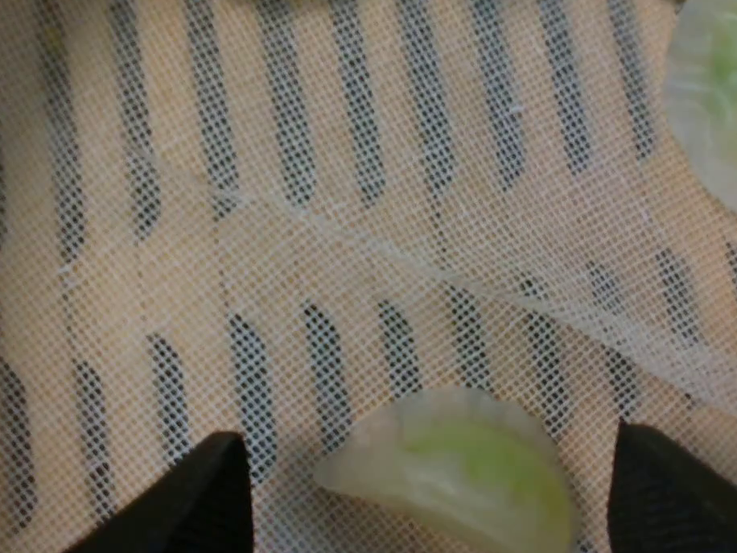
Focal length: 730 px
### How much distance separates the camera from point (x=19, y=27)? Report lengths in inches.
About 5.3 inches.

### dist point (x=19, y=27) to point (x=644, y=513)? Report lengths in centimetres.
About 13.4 centimetres.

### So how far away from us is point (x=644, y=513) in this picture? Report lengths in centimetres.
About 10.4 centimetres.

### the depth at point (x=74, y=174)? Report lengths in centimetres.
About 13.3 centimetres.

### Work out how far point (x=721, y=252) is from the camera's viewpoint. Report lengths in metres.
About 0.139 metres.

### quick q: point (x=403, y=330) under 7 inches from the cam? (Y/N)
Y.

